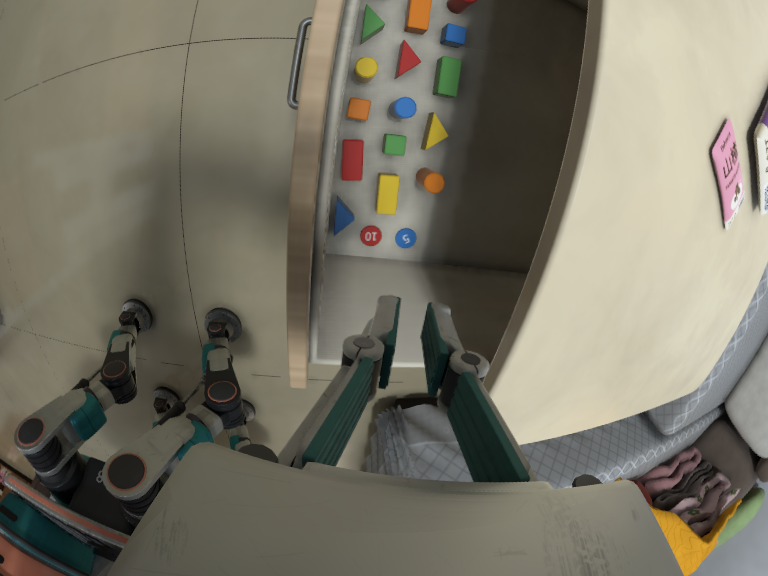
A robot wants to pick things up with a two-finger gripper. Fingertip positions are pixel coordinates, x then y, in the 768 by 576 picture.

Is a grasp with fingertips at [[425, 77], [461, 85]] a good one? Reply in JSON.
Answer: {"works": true}

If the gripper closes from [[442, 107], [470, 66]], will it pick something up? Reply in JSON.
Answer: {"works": false, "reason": "slips"}

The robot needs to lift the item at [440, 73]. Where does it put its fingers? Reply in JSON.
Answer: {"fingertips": [[427, 74], [460, 82]]}

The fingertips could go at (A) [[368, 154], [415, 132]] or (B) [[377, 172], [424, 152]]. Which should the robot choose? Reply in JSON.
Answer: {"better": "A", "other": "slips"}

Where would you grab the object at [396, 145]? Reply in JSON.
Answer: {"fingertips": [[375, 143], [410, 145]]}

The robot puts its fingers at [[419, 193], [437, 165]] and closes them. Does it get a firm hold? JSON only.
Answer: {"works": true}

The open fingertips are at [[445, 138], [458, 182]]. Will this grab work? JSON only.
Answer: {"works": false, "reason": "misses"}

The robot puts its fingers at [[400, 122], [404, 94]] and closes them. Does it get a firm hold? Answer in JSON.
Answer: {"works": true}

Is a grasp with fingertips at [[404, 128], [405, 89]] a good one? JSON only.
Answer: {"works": true}

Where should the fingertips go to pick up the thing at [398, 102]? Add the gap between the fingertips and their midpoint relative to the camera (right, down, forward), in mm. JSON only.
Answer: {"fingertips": [[383, 109], [418, 108]], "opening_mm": 49, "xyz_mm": [24, -247, 382]}

